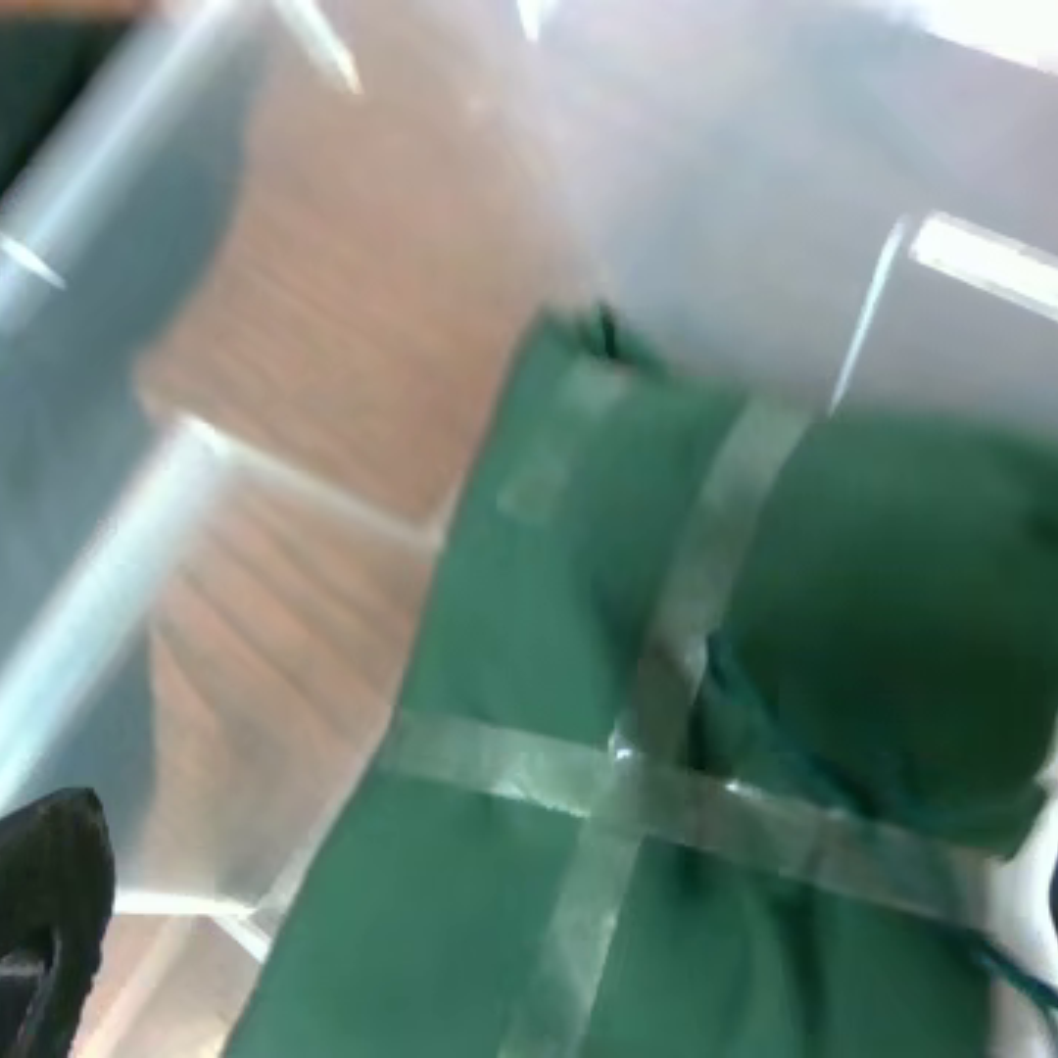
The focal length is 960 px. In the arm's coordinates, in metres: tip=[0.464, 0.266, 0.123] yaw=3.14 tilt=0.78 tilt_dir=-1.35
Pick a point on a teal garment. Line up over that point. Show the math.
Teal garment: pixel (894, 627)
Going straight down, the gripper lands at: (675, 863)
Gap right in the picture ≈ 0.039 m
Gap up in the picture ≈ 0.037 m
Picture right, in the arm's axes = (cos(yaw), sin(yaw)) = (cos(3.14), sin(3.14)) = (-1.000, 0.002)
Picture up, in the arm's axes = (-sin(yaw), cos(yaw)) = (-0.002, -1.000)
Move = gap right × picture right + gap up × picture up = 0.039 × (-1.000, 0.002) + 0.037 × (-0.002, -1.000) = (-0.039, -0.037) m
New position = tip + move = (0.464, 0.266) + (-0.039, -0.037) = (0.425, 0.229) m
Length of the move = √((-0.039)² + (-0.037)²) = 0.054 m
Lined up before moving (within 0.02 m)? 0.054 ≥ 0.02, so no
